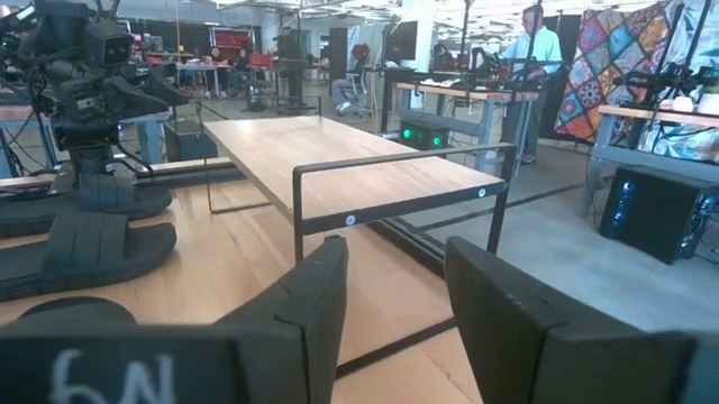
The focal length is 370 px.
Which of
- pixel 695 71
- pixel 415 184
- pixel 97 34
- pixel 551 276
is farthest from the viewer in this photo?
pixel 695 71

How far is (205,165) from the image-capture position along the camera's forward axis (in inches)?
28.87

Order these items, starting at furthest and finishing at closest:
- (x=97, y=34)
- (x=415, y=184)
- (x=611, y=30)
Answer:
(x=611, y=30)
(x=97, y=34)
(x=415, y=184)

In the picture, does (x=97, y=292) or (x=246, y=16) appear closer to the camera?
(x=97, y=292)

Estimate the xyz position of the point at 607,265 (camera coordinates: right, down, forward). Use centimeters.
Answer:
(151.7, 39.5, 222.1)

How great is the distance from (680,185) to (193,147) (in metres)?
3.048

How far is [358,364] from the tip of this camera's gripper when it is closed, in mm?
237

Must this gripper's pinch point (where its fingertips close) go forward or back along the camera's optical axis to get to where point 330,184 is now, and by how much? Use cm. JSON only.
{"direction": "forward", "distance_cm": 19.0}

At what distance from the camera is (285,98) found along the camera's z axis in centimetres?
403.3

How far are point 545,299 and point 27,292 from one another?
1.648 feet

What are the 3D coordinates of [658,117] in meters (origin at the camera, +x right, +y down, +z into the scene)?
(2.039, -0.580, 2.460)

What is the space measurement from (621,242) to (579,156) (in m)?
2.747

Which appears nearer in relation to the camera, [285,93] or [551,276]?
[551,276]

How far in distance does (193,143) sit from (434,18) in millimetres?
2473

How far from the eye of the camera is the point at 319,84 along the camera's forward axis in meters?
4.188

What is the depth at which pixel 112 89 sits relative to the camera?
48.9 cm

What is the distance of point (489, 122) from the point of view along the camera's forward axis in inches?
121.45

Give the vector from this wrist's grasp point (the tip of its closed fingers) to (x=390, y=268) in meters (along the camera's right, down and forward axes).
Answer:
(0.025, 0.065, 0.342)

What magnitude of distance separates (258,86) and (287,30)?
0.703 metres

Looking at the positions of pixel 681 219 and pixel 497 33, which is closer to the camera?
pixel 681 219

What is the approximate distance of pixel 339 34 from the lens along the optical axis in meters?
4.021

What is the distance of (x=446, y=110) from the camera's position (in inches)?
136.97

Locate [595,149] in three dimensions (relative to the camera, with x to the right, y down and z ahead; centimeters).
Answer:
(188.4, -41.8, 289.4)

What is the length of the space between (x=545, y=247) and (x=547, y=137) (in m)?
3.892

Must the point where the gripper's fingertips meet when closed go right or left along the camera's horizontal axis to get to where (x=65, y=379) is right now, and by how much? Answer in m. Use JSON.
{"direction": "left", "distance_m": 0.041}

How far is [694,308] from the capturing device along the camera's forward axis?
1847 millimetres

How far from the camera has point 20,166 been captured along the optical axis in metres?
1.555
